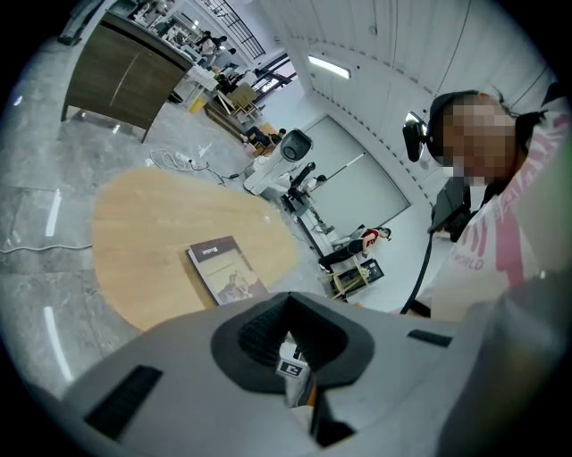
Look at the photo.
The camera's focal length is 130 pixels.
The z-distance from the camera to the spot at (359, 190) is 320.2 cm.
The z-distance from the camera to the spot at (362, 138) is 303.0 cm.
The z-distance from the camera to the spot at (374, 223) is 301.4 cm.
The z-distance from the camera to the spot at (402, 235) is 261.3 cm.
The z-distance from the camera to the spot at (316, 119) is 357.6 cm.
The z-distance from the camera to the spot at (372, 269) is 238.0 cm.
